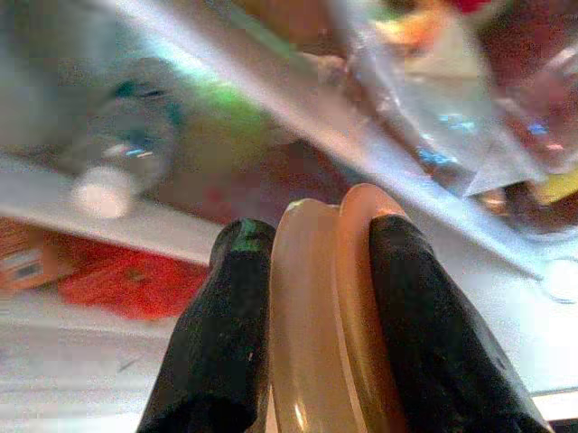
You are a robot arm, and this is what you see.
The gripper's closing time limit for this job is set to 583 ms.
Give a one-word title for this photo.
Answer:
Gripping
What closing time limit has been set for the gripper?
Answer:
The gripper's closing time limit is 583 ms.
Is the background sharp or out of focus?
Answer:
Blurry and out of focus
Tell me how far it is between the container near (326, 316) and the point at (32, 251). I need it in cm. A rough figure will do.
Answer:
38
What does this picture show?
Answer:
Two dark gripper fingers hold a smooth tan, rounded object in front of blurry white-edged shelves with a clear bottle, plastic bags and something red on them.
